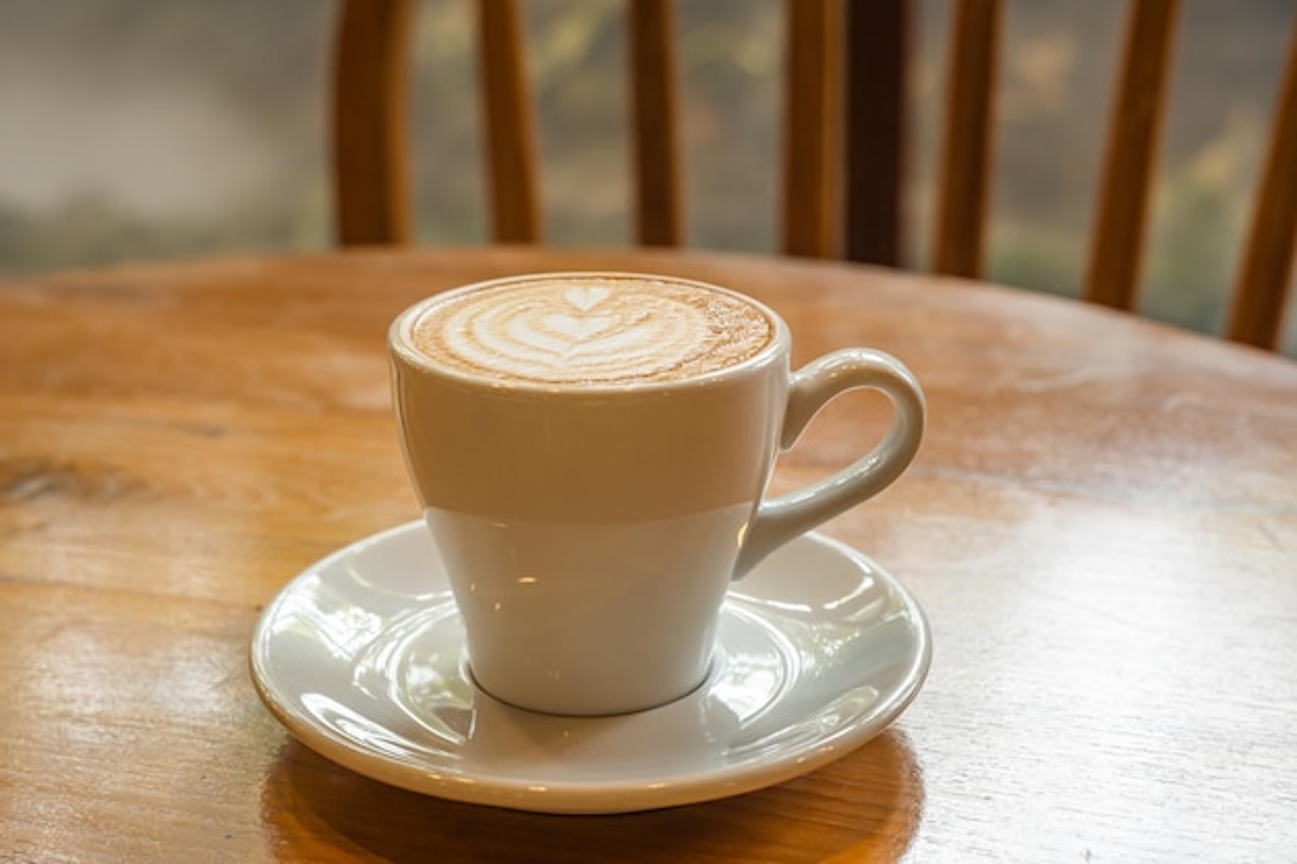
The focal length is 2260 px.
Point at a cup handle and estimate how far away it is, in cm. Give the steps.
Pixel: (856, 473)
Opposite edges: (742, 577), (896, 359)
Size in pixels = √((896 − 742)² + (577 − 359)²) = 267 px
Real size ≈ 6.2 cm
Depth = focal length × real size ÷ size in pixels = 2260 × 6.2 ÷ 267 = 52.5 cm
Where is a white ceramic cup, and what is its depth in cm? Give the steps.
Pixel: (618, 498)
Opposite edges: (440, 552), (920, 402)
Size in pixels = √((920 − 440)² + (552 − 402)²) = 503 px
Real size ≈ 10.9 cm
Depth = focal length × real size ÷ size in pixels = 2260 × 10.9 ÷ 503 = 49.0 cm
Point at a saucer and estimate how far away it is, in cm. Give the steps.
Pixel: (674, 753)
Opposite edges: (257, 684), (923, 678)
Size in pixels = √((923 − 257)² + (684 − 678)²) = 666 px
Real size ≈ 14.7 cm
Depth = focal length × real size ÷ size in pixels = 2260 × 14.7 ÷ 666 = 49.9 cm
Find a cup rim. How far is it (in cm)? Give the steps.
Pixel: (467, 378)
Opposite edges: (388, 336), (790, 340)
Size in pixels = √((790 − 388)² + (340 − 336)²) = 402 px
Real size ≈ 8.9 cm
Depth = focal length × real size ÷ size in pixels = 2260 × 8.9 ÷ 402 = 50.0 cm
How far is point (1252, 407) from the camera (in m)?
0.676
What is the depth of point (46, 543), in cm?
59.2
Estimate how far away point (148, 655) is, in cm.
52.5
